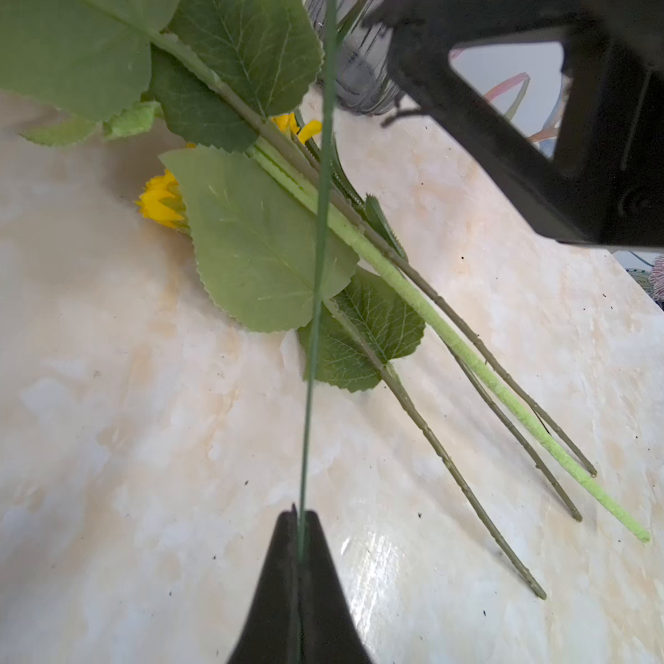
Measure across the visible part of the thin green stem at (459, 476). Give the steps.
True span ≈ 20.4 cm
Opposite edges: (332, 300), (546, 596)
Span in pixels = √((546 − 332)² + (596 − 300)²) = 365 px
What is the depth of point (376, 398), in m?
0.209
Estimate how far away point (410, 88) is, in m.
0.084
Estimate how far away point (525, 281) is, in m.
0.343
